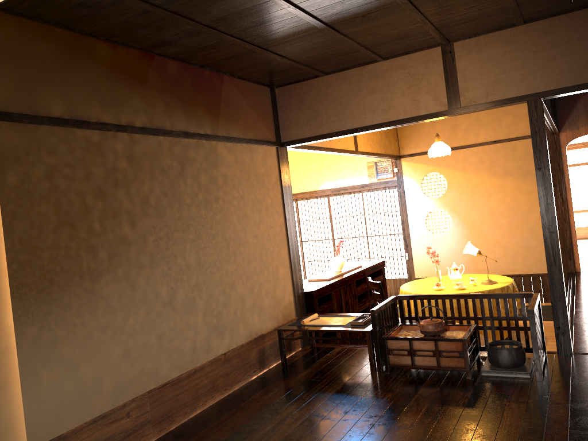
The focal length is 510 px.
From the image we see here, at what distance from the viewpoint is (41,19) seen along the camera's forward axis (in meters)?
2.89

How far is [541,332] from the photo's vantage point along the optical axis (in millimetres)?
3881

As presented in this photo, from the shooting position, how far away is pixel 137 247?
11.0 feet

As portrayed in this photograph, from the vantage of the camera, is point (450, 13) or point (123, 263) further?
point (450, 13)

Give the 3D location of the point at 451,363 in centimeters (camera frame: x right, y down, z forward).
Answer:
(116, 116, 375)

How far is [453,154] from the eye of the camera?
8.06 meters

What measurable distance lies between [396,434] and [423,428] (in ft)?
0.56

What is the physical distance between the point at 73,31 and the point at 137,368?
6.96 ft

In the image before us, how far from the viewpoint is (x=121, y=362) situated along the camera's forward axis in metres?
3.13

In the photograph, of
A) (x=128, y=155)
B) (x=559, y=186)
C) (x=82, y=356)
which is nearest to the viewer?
(x=82, y=356)

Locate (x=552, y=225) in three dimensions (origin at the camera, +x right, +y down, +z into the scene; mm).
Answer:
(2002, 156, 3940)

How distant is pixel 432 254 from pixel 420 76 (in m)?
2.69

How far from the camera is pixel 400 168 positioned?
848cm

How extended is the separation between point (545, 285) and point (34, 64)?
7.23m

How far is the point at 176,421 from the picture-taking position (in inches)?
136

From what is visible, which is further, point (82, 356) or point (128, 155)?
point (128, 155)

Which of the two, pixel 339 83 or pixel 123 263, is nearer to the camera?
pixel 123 263

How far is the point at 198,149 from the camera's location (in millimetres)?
3988

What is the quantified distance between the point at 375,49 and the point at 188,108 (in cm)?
161

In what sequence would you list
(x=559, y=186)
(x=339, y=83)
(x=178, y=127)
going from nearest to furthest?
(x=178, y=127)
(x=339, y=83)
(x=559, y=186)

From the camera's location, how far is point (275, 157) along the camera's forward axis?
16.4ft

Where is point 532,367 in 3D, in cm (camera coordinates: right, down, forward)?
(175, 119, 374)

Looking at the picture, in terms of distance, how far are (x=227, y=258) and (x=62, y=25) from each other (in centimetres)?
206
